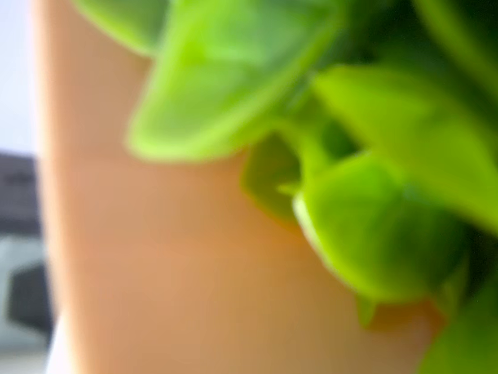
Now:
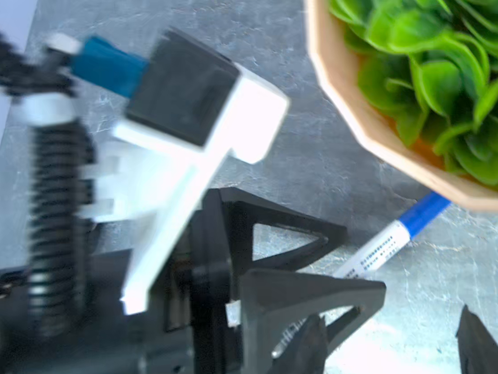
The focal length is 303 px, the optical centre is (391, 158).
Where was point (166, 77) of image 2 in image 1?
moved
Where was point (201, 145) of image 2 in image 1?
moved
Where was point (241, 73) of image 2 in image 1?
moved
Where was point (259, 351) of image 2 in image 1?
out of view
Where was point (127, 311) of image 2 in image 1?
out of view
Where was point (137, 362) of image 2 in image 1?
out of view
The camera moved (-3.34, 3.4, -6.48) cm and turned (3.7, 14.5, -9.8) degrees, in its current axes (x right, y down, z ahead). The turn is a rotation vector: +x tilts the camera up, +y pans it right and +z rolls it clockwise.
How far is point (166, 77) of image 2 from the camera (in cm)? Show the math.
In image 1: it moved, so can't triangulate
Estimated depth ~ 9.2 cm
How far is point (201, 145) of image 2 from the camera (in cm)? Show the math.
In image 1: it moved, so can't triangulate
Estimated depth ~ 9.9 cm
